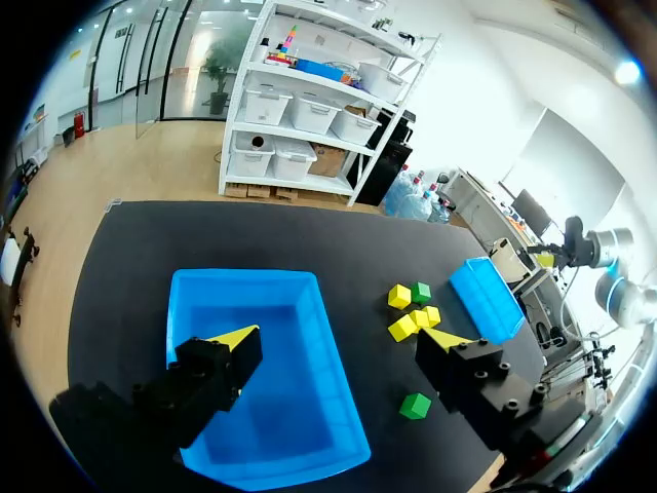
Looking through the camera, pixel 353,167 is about 1.89 m away.
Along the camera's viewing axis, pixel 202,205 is 0.34 m out.
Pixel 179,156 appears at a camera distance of 1.44 m.
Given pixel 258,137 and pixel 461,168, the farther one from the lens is pixel 461,168.
